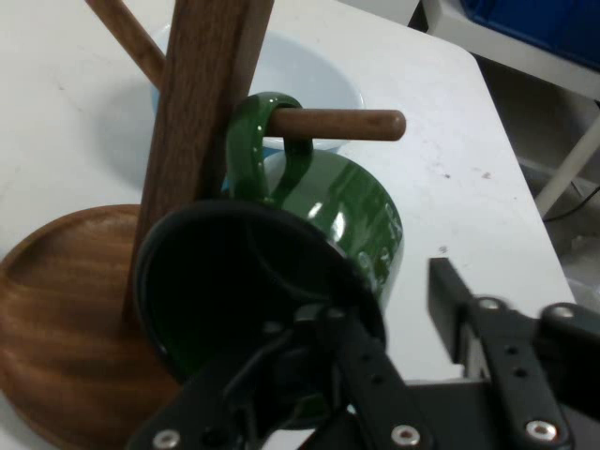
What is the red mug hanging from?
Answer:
The hanging mug is green, not red; it hangs from a wooden peg.
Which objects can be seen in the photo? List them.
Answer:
Mug tree, green mugs, white bowl, table, black gripper, blue bin
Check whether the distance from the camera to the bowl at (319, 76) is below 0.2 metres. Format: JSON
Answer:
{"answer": false}
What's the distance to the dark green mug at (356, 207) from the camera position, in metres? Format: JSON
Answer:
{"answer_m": 0.197}
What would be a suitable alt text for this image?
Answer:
A black robot gripper holds a dark mug beside a wooden mug tree with a green mug hanging on it.
